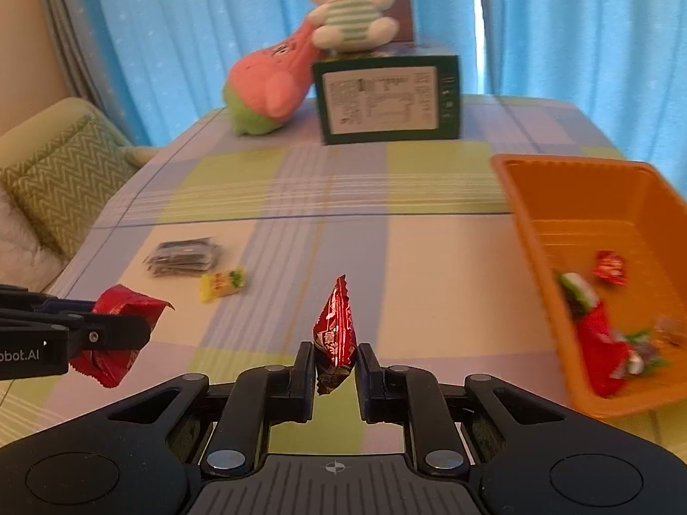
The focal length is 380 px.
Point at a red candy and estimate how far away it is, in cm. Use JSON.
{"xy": [336, 335], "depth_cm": 12.2}
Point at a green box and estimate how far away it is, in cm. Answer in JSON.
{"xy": [388, 101], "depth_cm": 47.4}
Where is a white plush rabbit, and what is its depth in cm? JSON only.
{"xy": [349, 14], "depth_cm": 42.2}
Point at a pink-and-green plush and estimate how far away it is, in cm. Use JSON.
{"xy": [270, 91], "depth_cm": 52.2}
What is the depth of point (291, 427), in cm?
23.5
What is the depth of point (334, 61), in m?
0.447
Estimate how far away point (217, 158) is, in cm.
55.5
